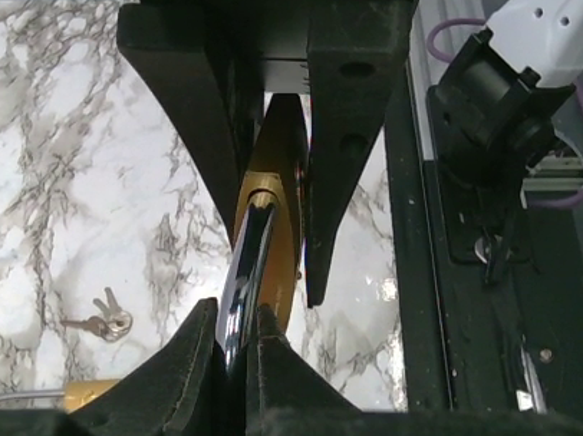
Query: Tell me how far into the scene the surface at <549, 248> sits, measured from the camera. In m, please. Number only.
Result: 0.508
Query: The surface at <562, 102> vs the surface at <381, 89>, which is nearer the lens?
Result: surface at <381, 89>
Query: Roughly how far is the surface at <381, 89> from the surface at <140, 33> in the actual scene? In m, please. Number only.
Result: 0.057
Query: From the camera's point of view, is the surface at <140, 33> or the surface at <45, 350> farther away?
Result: surface at <45, 350>
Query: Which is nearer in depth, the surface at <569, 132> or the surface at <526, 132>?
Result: surface at <526, 132>
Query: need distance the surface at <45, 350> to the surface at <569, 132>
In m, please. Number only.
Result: 0.532
